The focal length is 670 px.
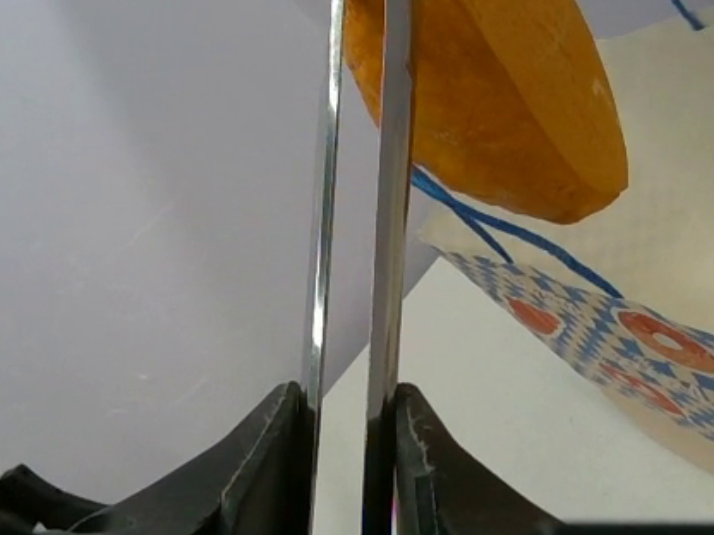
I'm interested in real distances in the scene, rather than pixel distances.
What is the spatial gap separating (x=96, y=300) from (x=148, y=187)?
0.517ft

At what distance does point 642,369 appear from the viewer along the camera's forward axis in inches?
12.86

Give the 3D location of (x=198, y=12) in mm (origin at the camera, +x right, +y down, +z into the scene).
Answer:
(-187, -300, 823)

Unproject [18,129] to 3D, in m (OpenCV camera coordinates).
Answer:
(-0.385, -0.156, 0.785)

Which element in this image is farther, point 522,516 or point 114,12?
point 114,12

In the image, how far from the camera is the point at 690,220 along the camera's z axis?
1.595 feet

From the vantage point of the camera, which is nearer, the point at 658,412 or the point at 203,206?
the point at 658,412

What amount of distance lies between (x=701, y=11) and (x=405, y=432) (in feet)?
1.076

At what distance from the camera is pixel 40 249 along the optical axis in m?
0.820

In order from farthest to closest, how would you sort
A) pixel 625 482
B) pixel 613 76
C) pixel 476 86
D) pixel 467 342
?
pixel 467 342
pixel 625 482
pixel 613 76
pixel 476 86

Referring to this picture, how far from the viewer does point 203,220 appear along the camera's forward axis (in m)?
0.878

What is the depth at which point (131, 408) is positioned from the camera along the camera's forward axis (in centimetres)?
90.1

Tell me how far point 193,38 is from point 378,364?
30.72 inches

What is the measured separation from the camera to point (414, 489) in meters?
0.085

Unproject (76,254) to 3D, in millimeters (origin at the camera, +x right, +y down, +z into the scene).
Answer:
(-344, -15, 835)

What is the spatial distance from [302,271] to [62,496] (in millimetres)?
454

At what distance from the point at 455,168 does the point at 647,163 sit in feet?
1.116

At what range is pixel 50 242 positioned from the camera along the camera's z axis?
82.2 centimetres

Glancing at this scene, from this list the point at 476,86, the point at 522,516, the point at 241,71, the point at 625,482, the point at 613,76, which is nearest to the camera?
the point at 522,516

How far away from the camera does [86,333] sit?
86.0cm

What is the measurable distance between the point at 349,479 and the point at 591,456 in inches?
12.62

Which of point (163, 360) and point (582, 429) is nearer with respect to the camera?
point (582, 429)

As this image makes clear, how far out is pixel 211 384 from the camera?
93.2cm
